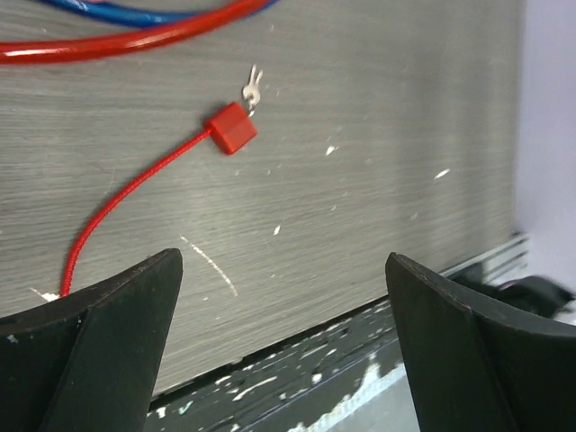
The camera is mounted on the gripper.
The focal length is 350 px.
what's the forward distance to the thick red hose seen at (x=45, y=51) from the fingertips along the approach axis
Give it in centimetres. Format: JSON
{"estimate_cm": 12.4}
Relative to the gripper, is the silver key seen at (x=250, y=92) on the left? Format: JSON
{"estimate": true}
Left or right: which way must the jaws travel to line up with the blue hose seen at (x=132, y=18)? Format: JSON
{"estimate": "left"}
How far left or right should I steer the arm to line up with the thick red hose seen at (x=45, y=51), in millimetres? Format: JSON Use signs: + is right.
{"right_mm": -142}
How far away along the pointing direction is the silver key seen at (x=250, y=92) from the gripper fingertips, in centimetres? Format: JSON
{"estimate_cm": 19.9}
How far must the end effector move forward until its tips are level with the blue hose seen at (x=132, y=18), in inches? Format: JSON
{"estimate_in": 6.8}
